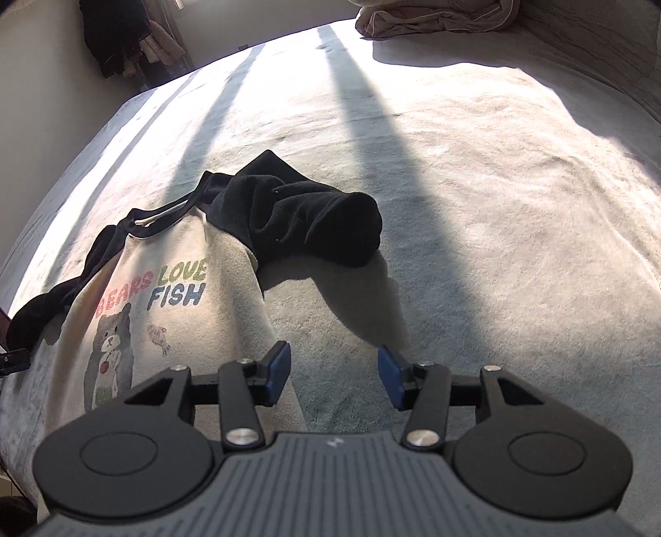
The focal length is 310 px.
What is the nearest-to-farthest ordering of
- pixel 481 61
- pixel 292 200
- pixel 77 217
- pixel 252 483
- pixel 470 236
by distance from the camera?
pixel 252 483 → pixel 470 236 → pixel 292 200 → pixel 481 61 → pixel 77 217

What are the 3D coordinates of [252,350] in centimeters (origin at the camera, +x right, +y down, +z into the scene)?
(-5.8, 5.5, 21.2)

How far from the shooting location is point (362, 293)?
237 mm

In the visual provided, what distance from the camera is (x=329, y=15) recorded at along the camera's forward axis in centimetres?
170.5

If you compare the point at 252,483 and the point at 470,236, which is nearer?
the point at 252,483

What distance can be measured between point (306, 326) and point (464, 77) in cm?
48.2

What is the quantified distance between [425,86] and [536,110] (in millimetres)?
185

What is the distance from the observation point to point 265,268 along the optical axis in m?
0.279

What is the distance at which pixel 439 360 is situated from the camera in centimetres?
19.0

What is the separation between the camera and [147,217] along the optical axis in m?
0.404

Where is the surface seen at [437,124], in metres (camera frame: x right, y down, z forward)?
(0.134, -0.191, 0.344)

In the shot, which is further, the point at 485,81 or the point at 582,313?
the point at 485,81

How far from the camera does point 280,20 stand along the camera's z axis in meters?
1.742

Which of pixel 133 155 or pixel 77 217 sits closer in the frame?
pixel 77 217

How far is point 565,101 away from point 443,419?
1.670ft

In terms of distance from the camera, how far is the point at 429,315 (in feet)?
0.693

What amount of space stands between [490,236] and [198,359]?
0.880 feet

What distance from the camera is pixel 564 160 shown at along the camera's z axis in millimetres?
254

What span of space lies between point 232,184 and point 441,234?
203 mm

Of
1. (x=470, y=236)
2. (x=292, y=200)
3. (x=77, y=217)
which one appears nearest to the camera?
(x=470, y=236)

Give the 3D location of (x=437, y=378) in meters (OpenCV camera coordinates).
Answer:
(0.033, 0.033, 0.088)

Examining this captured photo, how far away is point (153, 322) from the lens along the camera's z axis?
0.281 m

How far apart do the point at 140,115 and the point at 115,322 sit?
114.7 cm
